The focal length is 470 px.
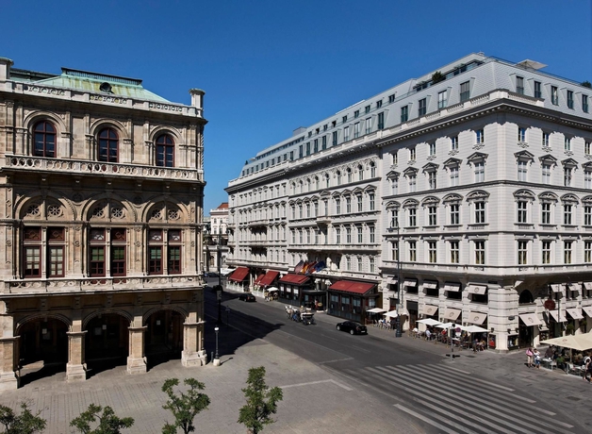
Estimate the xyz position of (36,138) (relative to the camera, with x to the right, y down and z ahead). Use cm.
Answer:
(-1782, -540, 3216)

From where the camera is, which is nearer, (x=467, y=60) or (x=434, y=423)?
(x=434, y=423)

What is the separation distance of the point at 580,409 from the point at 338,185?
4059 centimetres

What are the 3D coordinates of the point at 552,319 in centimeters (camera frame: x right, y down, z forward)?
(2414, 961, 4403)

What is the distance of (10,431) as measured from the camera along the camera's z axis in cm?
1333

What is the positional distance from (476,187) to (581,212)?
12.8 m

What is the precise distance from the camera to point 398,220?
5253cm

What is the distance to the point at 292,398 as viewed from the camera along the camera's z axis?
2825 centimetres

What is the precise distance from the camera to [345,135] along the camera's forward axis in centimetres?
6456

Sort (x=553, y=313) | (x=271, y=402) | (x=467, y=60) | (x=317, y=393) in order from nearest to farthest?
1. (x=271, y=402)
2. (x=317, y=393)
3. (x=553, y=313)
4. (x=467, y=60)

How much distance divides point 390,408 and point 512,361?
1654 cm

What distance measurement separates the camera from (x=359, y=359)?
1476 inches

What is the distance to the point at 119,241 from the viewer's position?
34.0m

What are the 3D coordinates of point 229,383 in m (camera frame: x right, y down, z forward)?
(-4.41, 11.04, 31.08)

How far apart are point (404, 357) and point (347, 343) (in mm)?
6624

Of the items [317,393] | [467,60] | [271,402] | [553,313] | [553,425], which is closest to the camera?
[271,402]

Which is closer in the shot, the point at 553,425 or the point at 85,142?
the point at 553,425

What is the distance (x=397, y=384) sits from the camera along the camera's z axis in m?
30.8

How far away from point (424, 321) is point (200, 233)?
23.7m

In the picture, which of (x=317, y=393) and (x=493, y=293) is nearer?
(x=317, y=393)

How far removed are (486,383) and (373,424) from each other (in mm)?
11419

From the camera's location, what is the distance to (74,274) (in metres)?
32.0

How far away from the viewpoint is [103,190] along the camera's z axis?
33.4 metres
